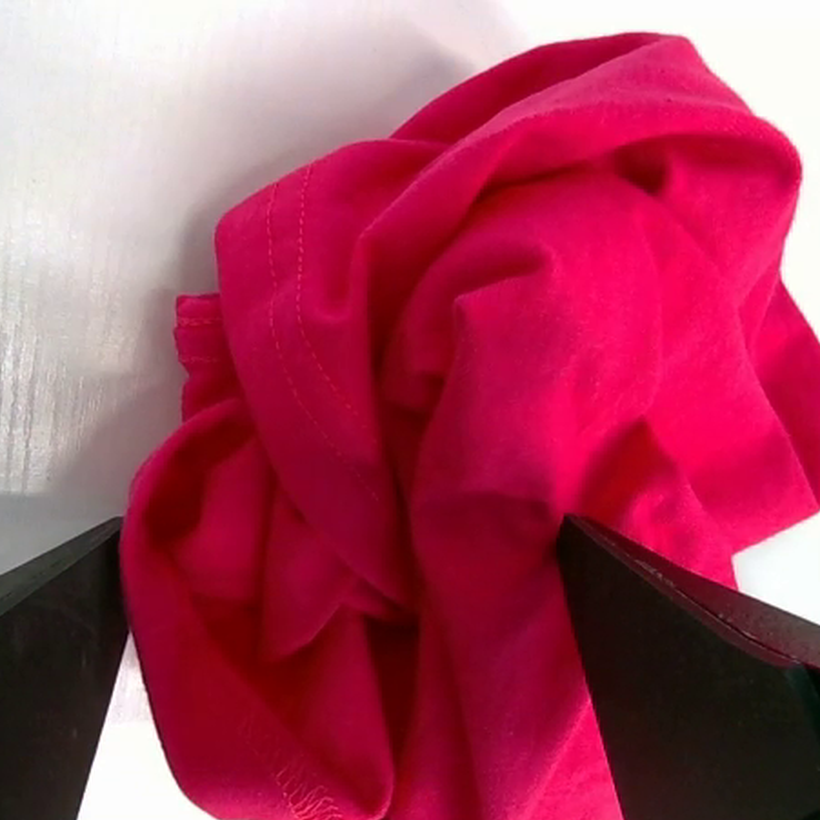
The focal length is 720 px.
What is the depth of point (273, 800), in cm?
12.4
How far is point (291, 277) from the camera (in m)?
0.12
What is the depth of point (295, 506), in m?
0.13
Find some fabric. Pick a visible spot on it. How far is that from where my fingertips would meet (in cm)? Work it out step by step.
Where the fingertips would meet: at (348, 530), depth ≈ 14.9 cm
Fabric: at (504, 317), depth ≈ 11.3 cm
Forward = object depth - fingertip depth = 11.3 - 14.9 = -3.6 cm
Right of the fingertips ≈ 2.5 cm
Down from the fingertips ≈ -3.8 cm
Straight-line distance = sqrt(forward^2 + right^2 + down^2) = sqrt((-3.6)^2 + 2.5^2 + (-3.8)^2) = 5.8 cm
